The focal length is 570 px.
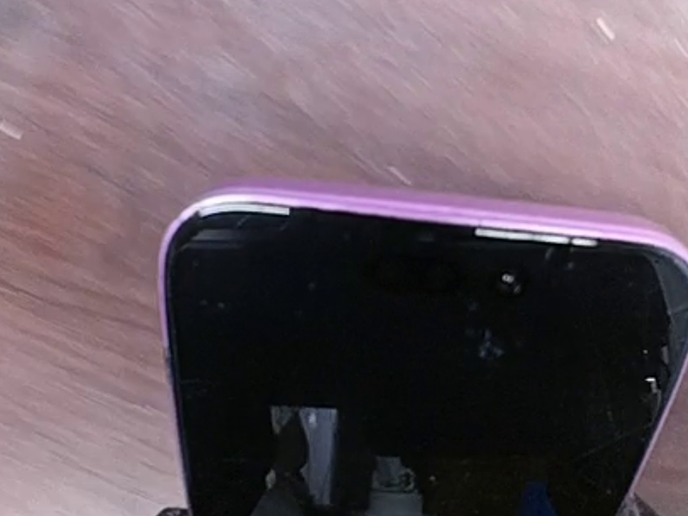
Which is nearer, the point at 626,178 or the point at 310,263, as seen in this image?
the point at 310,263

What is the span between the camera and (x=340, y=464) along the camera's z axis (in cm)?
8.3

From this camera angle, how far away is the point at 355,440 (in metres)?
0.08

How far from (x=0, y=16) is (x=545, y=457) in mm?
289

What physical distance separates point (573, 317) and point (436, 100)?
5.66 inches

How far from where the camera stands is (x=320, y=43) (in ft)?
0.69

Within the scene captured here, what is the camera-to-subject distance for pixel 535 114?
19.7cm

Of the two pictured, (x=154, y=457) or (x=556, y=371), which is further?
(x=154, y=457)

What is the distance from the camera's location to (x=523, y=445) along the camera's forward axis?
0.262 ft

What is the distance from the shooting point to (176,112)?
0.670 feet

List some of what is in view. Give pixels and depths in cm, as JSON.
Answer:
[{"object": "purple-edged phone", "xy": [416, 403], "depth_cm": 7.8}]

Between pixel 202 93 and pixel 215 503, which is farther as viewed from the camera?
pixel 202 93

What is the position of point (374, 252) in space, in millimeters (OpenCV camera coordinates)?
(4, -1, 71)

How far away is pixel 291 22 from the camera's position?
215mm

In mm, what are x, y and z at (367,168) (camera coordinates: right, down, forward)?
(8, -30, 193)

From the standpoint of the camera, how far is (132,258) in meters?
0.19

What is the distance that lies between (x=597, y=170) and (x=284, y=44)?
0.13 m
